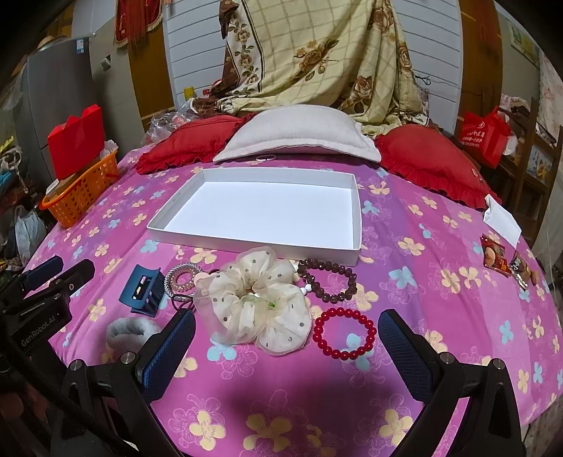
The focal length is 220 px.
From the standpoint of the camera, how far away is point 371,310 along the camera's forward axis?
0.754 feet

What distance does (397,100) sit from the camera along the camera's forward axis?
77.8 centimetres

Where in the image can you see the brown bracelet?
(327, 281)

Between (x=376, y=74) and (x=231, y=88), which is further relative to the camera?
(x=231, y=88)

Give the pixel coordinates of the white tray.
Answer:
(355,250)

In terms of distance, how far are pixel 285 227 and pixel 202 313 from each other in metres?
0.186

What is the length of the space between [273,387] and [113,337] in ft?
0.602

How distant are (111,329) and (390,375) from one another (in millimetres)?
309

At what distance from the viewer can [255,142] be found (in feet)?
1.661

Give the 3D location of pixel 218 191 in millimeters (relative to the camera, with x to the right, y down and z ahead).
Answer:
(-138, -124, 433)

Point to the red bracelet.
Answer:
[345, 334]

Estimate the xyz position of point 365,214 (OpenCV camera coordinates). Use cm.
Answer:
(14.1, -6.0, 35.1)

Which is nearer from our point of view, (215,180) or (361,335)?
(361,335)

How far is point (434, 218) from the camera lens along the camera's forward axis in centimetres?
33.9

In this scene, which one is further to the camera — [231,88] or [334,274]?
[231,88]

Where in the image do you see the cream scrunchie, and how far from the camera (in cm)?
(253,306), 20.6 cm

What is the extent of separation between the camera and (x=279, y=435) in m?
0.143

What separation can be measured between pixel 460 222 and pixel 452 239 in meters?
0.077

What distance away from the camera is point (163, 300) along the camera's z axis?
253 mm

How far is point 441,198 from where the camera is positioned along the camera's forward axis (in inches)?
15.32

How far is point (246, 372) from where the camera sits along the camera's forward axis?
191 millimetres
